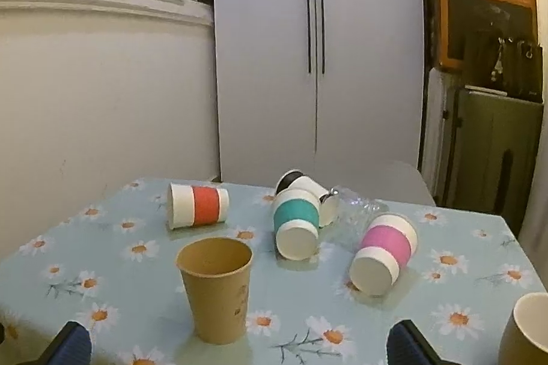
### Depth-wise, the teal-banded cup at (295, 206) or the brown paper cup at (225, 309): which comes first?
brown paper cup

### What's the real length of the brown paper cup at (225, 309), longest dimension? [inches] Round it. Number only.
4

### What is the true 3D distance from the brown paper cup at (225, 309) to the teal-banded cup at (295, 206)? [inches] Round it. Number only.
9

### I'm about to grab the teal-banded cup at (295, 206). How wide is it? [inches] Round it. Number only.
2

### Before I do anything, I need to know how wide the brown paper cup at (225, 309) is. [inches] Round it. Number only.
2

